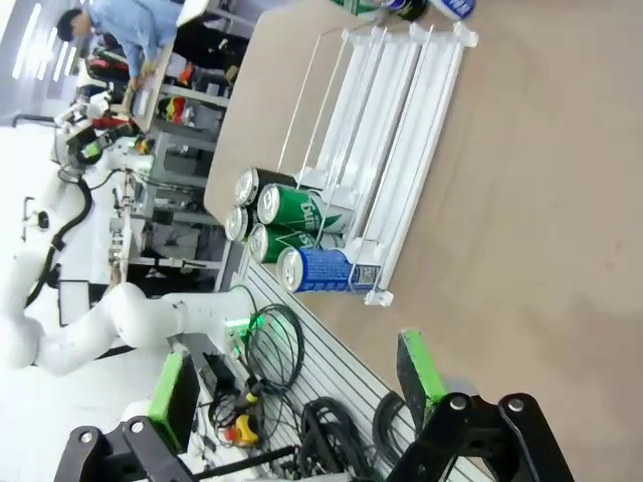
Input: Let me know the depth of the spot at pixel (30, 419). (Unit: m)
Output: 1.210 metres
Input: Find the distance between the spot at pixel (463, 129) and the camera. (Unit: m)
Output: 0.406 metres
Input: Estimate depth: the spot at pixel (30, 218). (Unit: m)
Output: 1.990 metres
